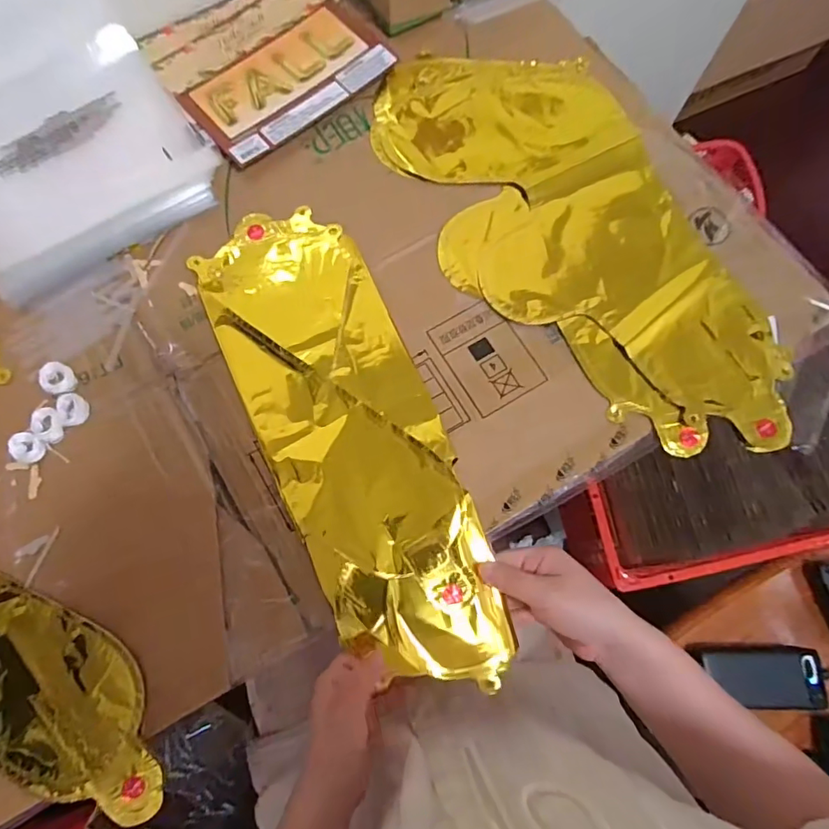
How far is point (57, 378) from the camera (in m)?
0.414
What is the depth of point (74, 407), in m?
0.405
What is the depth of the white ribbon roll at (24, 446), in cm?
40.3
